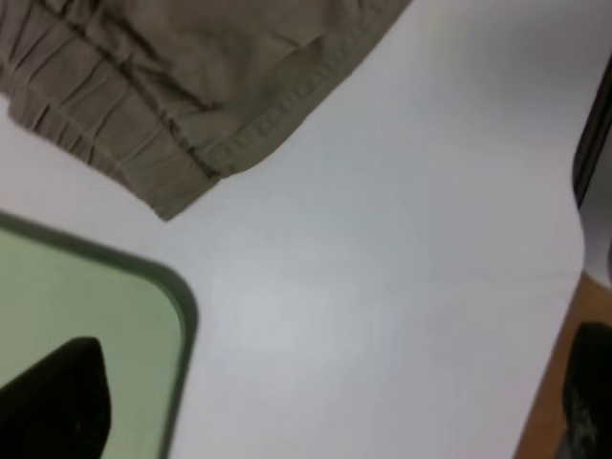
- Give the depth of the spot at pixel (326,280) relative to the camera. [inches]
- 13.6 in
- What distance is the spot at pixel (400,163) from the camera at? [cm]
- 32.5 cm
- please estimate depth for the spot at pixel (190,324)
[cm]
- 37.2 cm
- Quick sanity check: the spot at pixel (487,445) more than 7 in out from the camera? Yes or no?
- yes
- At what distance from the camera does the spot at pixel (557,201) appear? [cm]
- 31.0 cm
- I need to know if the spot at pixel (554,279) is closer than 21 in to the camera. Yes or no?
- yes
